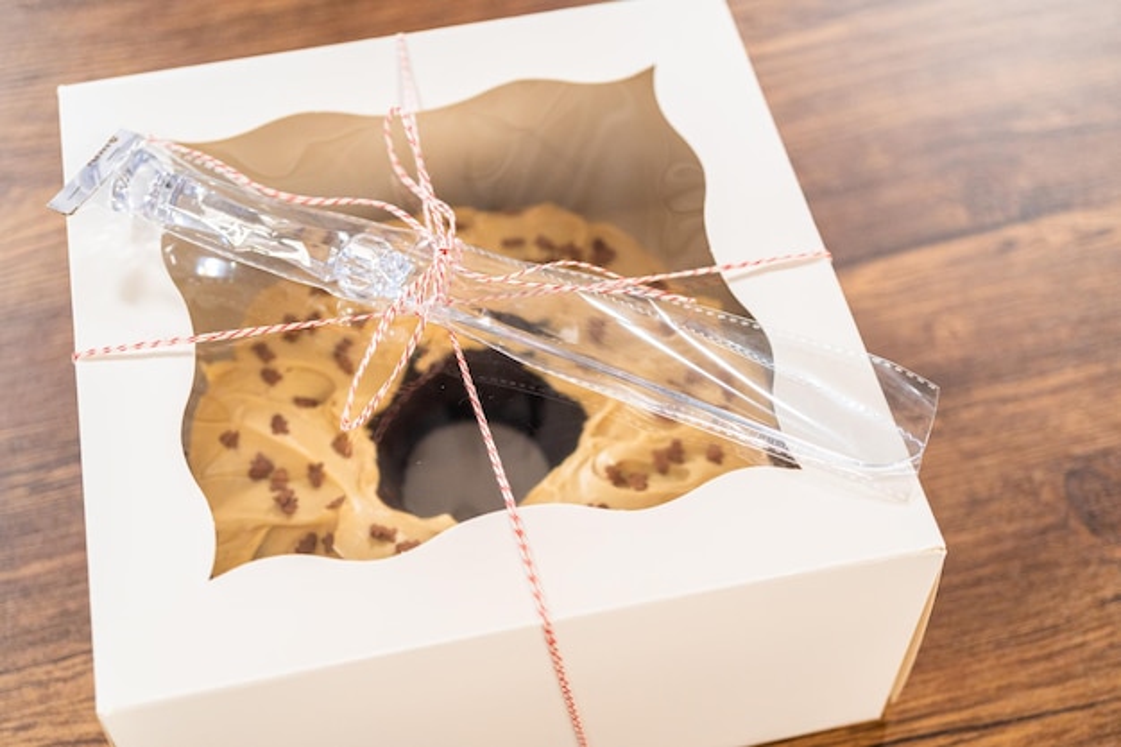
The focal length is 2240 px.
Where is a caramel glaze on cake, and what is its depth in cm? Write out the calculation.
Location: (344, 479)
Opposite edges: (188, 452), (763, 457)
Apparent size = √((763 − 188)² + (457 − 452)²) = 575 px
Actual size ≈ 18.7 cm
Distance from the camera = focal length × actual size ÷ apparent size = 2240 × 18.7 ÷ 575 = 72.8 cm
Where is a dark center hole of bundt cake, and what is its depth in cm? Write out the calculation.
Location: (453, 437)
Opposite edges: (378, 466), (575, 402)
Apparent size = √((575 − 378)² + (466 − 402)²) = 207 px
Actual size ≈ 6.8 cm
Distance from the camera = focal length × actual size ÷ apparent size = 2240 × 6.8 ÷ 207 = 73.6 cm
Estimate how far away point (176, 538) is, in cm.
70.7
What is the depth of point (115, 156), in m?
0.779
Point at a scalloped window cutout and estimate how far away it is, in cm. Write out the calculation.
Location: (428, 425)
Opposite edges: (208, 500), (692, 151)
Apparent size = √((692 − 208)² + (500 − 151)²) = 597 px
Actual size ≈ 19.8 cm
Distance from the camera = focal length × actual size ÷ apparent size = 2240 × 19.8 ÷ 597 = 74.3 cm
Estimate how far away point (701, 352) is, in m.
0.746
